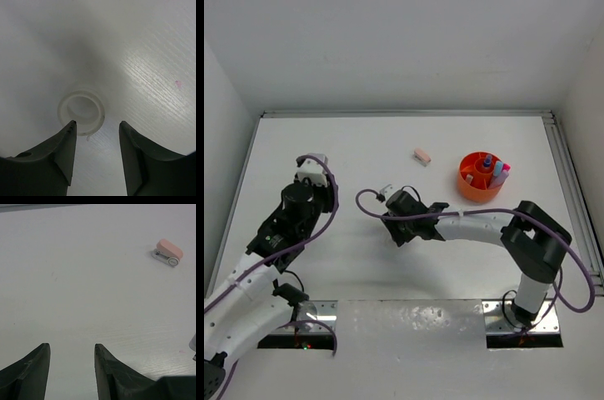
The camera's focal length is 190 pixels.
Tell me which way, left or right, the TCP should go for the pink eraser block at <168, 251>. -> right
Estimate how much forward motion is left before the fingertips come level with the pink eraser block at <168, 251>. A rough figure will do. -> 317 millimeters
